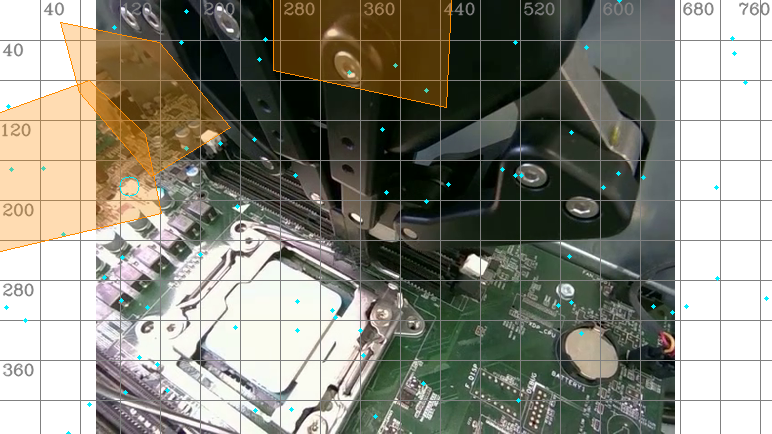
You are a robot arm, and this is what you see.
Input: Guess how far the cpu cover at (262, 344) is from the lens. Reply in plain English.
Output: Estimated at 13.5cm.
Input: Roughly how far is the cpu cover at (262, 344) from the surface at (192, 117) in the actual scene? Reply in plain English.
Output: ~15.4cm
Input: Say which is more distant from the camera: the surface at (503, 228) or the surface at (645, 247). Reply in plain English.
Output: The surface at (645, 247) sits farther back.
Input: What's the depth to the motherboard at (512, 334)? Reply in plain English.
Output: The depth is 14.7cm.
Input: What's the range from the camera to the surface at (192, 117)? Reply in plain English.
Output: Roughly 21.8cm.
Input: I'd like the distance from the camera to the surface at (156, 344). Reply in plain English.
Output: About 14.1cm.
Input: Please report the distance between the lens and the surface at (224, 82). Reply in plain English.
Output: Estimated at 9.5cm.
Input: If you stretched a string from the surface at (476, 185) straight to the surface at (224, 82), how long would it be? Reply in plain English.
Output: roughly 7.2cm
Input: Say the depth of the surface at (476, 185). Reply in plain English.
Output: Roughly 9.6cm.
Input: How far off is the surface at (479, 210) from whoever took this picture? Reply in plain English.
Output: That's 8.9cm.
